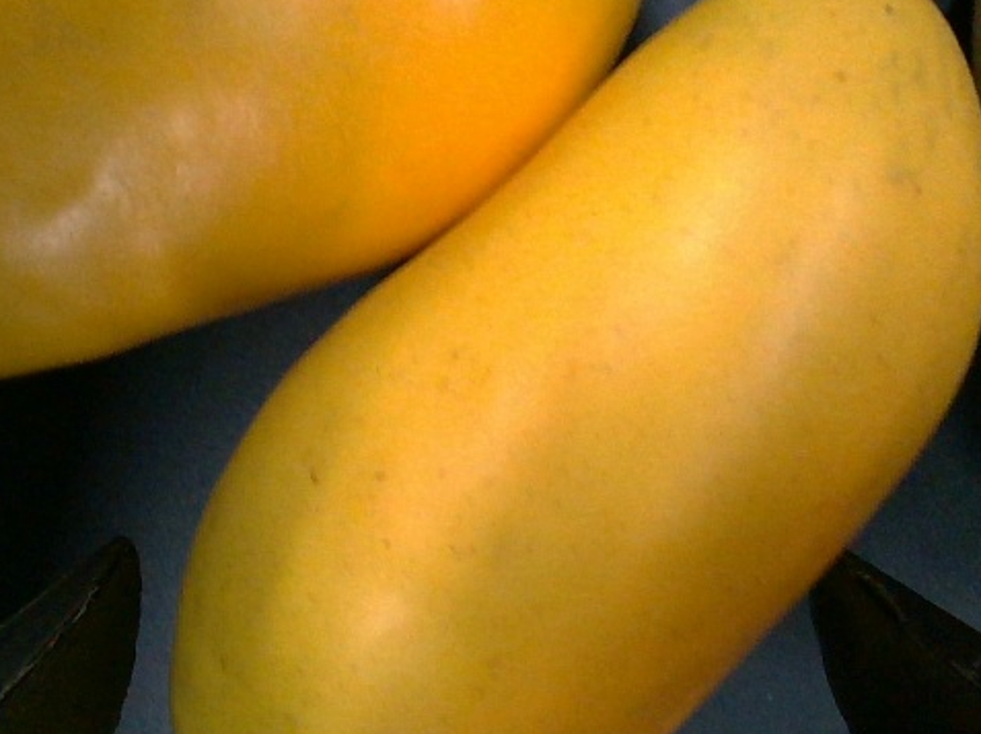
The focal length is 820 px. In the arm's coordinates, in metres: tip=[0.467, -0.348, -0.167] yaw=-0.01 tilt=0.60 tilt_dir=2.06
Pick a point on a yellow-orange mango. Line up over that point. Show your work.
Yellow-orange mango: pixel (595, 443)
Where the gripper would land: (472, 574)
Gap right in the picture ≈ 0.016 m
Gap up in the picture ≈ 0.018 m
Picture right, in the arm's axes = (cos(yaw), sin(yaw)) = (cos(-0.01), sin(-0.01)) = (1.000, -0.010)
Picture up, in the arm's axes = (-sin(yaw), cos(yaw)) = (0.010, 1.000)
Move = gap right · picture right + gap up · picture up = 0.016 · (1.000, -0.010) + 0.018 · (0.010, 1.000) = (0.016, 0.018) m
New position = tip + move = (0.467, -0.348) + (0.016, 0.018) = (0.483, -0.330) m
Distance to move = √(0.016² + 0.018²) = 0.024 m
Already lined up (within 0.02 m)? 0.024 ≥ 0.02, so no
